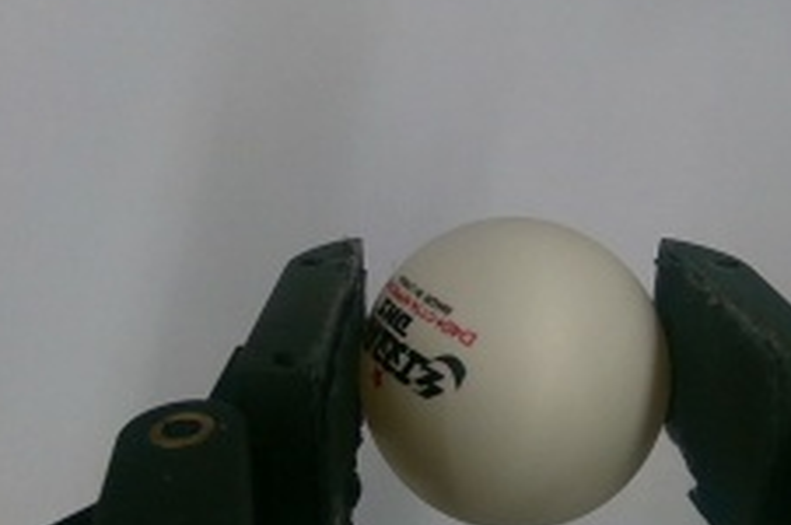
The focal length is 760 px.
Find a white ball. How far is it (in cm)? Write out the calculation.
Pixel: (512, 369)
Endpoints: (362, 374), (666, 374)
Size in pixels = 666 − 362 = 304 px
True size ≈ 3.3 cm
Depth = focal length × true size ÷ size in pixels = 760 × 3.3 ÷ 304 = 8.2 cm
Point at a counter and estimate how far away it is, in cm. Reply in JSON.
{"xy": [754, 43], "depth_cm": 26.6}
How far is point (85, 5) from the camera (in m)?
0.315
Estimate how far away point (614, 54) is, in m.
0.273
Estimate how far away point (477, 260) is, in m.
0.082
